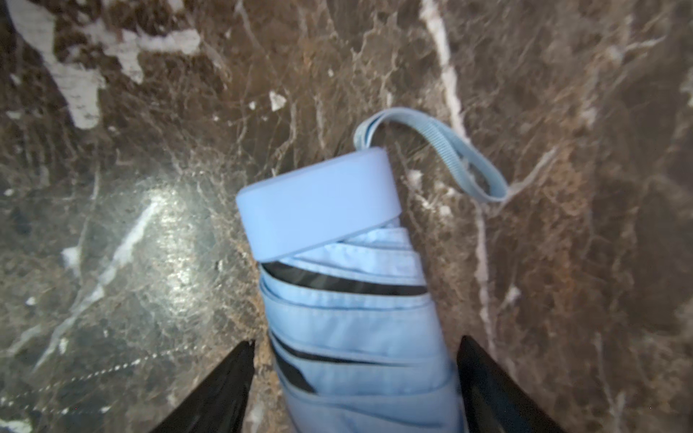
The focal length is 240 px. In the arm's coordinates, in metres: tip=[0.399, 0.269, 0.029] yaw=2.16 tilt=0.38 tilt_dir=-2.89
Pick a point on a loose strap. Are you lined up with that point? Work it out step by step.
Loose strap: pixel (493, 187)
Going straight down, the gripper lands at: (356, 357)
Error right in the image ≈ 0.063 m
Error up in the image ≈ 0.061 m
Image right, in the arm's axes = (cos(yaw), sin(yaw)) = (cos(2.16), sin(2.16)) = (-0.556, 0.831)
Image up, in the arm's axes = (-sin(yaw), cos(yaw)) = (-0.831, -0.556)
Move = error right × image right + error up × image up = 0.063 × (-0.556, 0.831) + 0.061 × (-0.831, -0.556) = (-0.086, 0.018) m
Target = tip + move = (0.399, 0.269) + (-0.086, 0.018) = (0.313, 0.287) m
Distance to move = √((-0.086)² + 0.018²) = 0.088 m
Lined up (within 0.02 m)? 0.088 ≥ 0.02, so no
